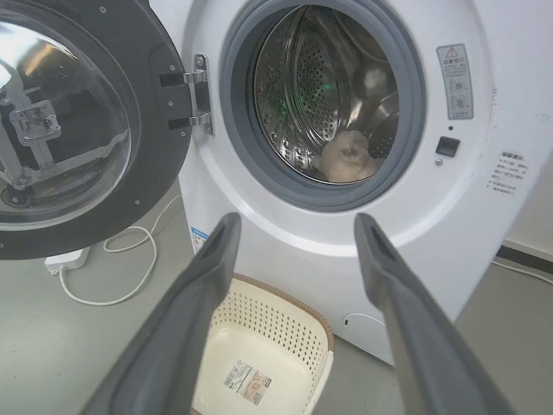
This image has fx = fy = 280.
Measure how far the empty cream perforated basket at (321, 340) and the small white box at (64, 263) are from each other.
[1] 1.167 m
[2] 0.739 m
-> 2
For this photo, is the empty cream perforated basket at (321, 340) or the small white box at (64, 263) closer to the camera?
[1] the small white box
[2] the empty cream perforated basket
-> 2
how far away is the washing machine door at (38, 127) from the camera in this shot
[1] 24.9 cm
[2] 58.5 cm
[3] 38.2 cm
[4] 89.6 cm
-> 3
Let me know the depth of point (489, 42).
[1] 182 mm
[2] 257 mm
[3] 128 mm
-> 2
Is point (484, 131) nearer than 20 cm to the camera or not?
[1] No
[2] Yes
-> 1
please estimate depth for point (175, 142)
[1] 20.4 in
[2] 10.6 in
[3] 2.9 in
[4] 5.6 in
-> 1
